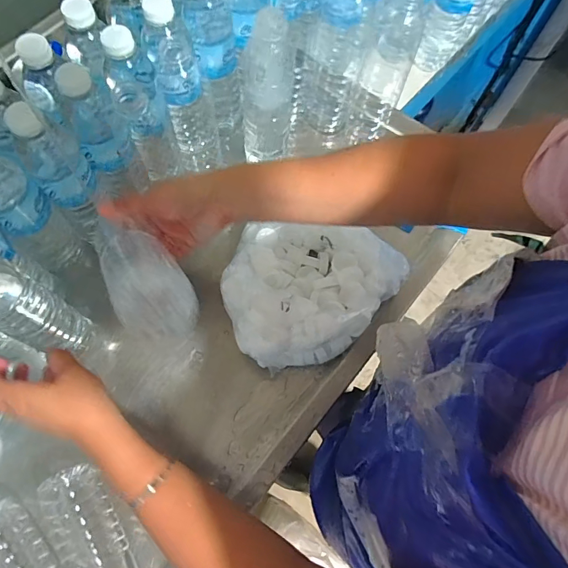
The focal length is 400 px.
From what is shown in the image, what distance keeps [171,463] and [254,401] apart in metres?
0.15

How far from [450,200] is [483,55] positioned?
1267 millimetres

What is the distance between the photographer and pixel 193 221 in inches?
16.35

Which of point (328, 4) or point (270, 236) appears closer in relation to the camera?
point (270, 236)

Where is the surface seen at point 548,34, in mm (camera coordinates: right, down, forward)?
(749, -702, 1233)

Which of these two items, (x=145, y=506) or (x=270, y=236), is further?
(x=270, y=236)

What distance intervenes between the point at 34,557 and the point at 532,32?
1.65 meters

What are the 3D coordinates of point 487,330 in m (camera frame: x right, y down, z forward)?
(0.124, 0.029, 0.249)

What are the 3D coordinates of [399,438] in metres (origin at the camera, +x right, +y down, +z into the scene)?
(0.075, 0.101, 0.257)

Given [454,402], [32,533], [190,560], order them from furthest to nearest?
[32,533]
[190,560]
[454,402]

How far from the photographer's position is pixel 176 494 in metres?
0.32

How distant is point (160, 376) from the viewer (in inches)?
19.34

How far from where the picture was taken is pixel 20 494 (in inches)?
16.81

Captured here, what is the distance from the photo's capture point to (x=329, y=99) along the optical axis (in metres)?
0.63

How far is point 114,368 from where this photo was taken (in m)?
0.49

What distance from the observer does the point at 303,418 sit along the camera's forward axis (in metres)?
0.47

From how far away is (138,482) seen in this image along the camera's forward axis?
0.31 m

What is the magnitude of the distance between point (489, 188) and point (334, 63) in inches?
16.82

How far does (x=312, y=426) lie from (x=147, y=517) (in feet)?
0.72

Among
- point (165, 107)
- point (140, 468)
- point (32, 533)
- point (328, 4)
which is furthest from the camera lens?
point (328, 4)

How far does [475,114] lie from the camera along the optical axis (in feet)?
4.92

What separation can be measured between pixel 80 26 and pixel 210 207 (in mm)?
238

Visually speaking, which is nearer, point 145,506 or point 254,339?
point 145,506
